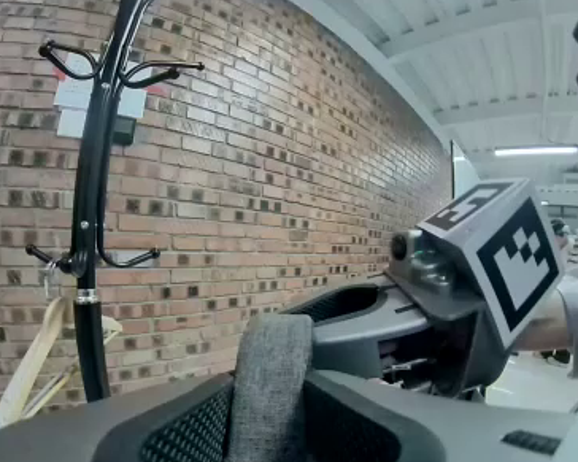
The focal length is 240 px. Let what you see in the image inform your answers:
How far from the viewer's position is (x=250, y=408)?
0.297ft

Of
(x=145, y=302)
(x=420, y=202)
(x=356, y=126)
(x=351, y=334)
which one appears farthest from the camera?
(x=420, y=202)

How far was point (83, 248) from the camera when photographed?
299mm

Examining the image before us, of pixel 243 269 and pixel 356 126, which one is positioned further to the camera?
pixel 356 126

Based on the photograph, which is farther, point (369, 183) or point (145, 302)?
point (369, 183)

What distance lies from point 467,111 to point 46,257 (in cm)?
367.1

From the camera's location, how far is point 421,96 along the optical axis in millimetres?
2406

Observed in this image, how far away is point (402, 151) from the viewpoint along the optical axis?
1.93m

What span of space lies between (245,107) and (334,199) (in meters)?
0.67

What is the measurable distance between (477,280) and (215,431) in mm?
140

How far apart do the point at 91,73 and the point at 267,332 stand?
1.628 ft

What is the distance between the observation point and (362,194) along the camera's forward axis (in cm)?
152.1

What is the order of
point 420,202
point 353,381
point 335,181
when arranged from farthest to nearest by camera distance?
point 420,202 → point 335,181 → point 353,381

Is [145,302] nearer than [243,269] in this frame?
Yes

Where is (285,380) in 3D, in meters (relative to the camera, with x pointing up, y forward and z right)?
(-0.068, 0.097, -0.001)

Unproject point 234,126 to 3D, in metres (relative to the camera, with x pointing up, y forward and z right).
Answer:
(0.426, 0.918, -0.213)

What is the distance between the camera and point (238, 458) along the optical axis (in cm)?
8.1

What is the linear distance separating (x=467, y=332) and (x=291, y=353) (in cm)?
9.1

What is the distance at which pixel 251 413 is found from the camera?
0.09 meters

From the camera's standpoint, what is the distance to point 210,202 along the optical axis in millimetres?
862

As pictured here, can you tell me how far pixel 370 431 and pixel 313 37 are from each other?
5.497 feet

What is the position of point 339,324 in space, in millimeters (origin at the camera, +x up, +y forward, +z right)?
(-51, 126, 28)

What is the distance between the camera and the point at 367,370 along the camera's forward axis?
0.11m
